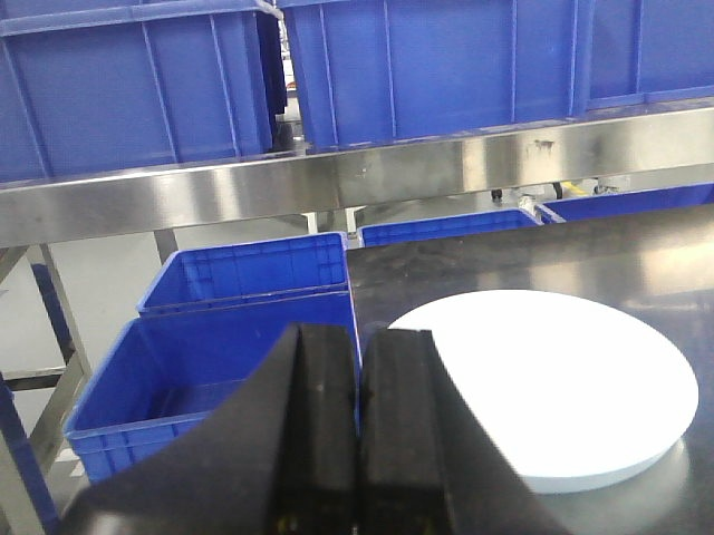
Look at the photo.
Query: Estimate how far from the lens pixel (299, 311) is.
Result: around 1.102 meters
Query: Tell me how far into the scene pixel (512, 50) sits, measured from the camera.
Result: around 0.603 meters
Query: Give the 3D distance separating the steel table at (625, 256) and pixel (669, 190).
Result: around 0.939 meters
